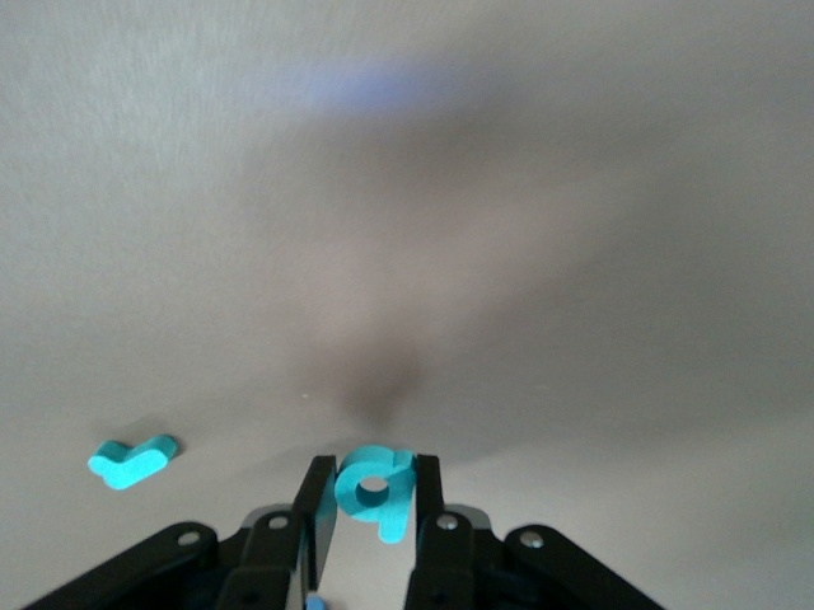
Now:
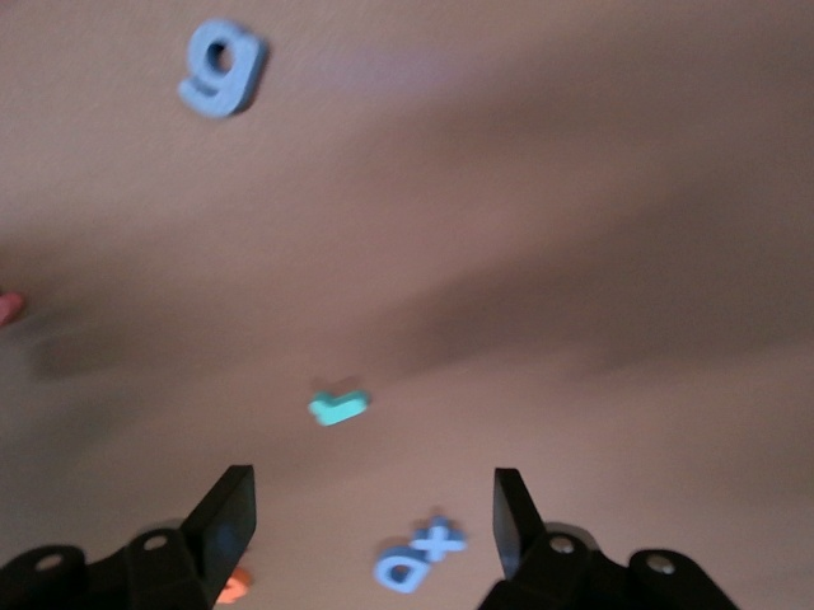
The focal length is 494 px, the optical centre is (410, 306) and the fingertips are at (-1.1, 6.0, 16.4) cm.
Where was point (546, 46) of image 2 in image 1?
out of view
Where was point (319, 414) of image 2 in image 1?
[104, 475]
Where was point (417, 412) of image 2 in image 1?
[248, 461]
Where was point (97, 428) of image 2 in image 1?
out of view
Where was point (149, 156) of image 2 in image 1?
out of view
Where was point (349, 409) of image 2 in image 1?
[147, 464]
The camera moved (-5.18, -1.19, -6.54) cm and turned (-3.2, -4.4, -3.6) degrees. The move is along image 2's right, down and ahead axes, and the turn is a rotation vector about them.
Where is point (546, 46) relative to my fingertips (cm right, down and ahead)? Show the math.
Match in image 1: out of view, so can't triangulate
Depth by eye ≈ 17.8 cm
Right of the camera ≈ 5.0 cm
Down from the camera ≈ -9.5 cm
From the fingertips = (right, down, depth) - fingertips = (5.0, -9.5, 17.8) - (-1.1, 6.0, 16.4) = (6.1, -15.5, 1.4) cm
Would the fingertips close on that exact spot? no
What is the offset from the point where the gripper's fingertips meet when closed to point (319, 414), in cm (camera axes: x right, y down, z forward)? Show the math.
Match in image 1: (104, 475)
Lens distortion: small
With the camera's turn undone = (104, 475) rotated by (3.2, 4.4, 3.6) degrees = (150, 421)
Disparity in x = 150 - 319 = -169 px
Pixels from centre = 150 - 410 = -260 px
Depth = (focal length · move right - pixels from centre · move ahead) / disparity = (494 · (-5.18) - (-260) · (-6.54)) / (-169) = (-2558.92 - 1700.4) / (-169) = -4259.32 / (-169) = 25.2 cm
Right of the camera = (x - centre x) · depth / focal length = (319 - 410) · 25.2 / 494 = -4.6 cm
Down from the camera = (y - centre y) · depth / focal length = (414 - 306) · 25.2 / 494 = 5.5 cm
From the fingertips = (right, down, depth) - fingertips = (-4.6, 5.5, 25.2) - (-1.1, 6.0, 16.4) = (-3.5, -0.5, 8.8) cm
Would the fingertips close on that exact spot? no
